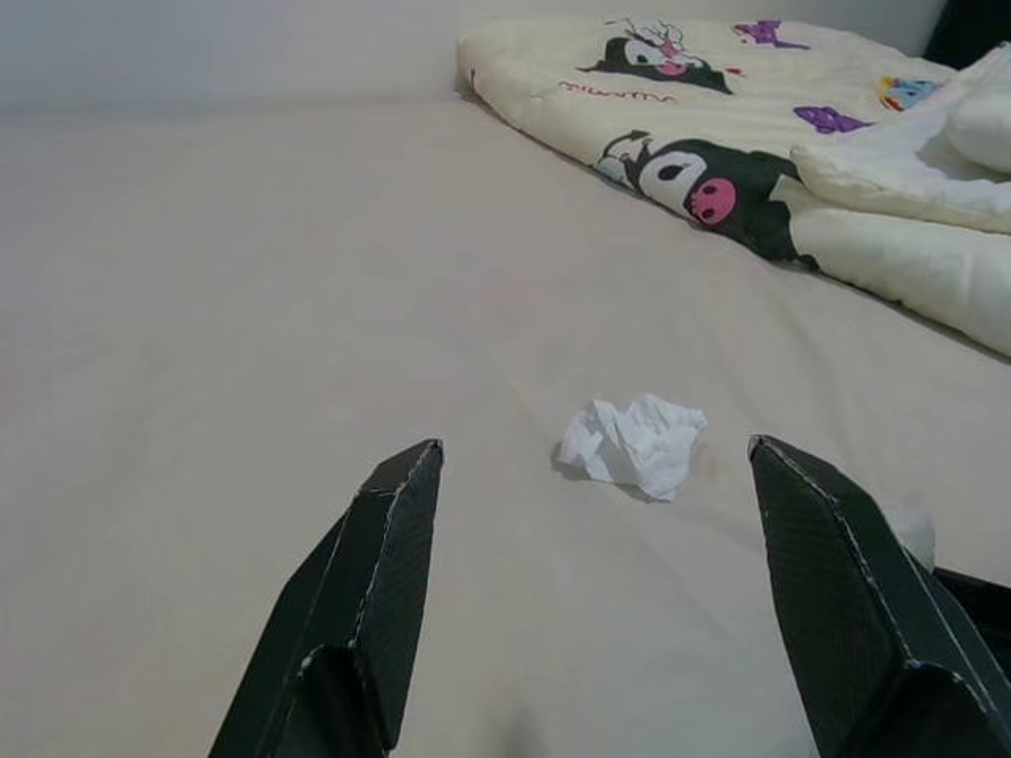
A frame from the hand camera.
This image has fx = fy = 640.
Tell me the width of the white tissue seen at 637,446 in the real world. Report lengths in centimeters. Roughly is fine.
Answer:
6 centimeters
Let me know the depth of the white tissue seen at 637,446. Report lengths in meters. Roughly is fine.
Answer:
0.29 meters
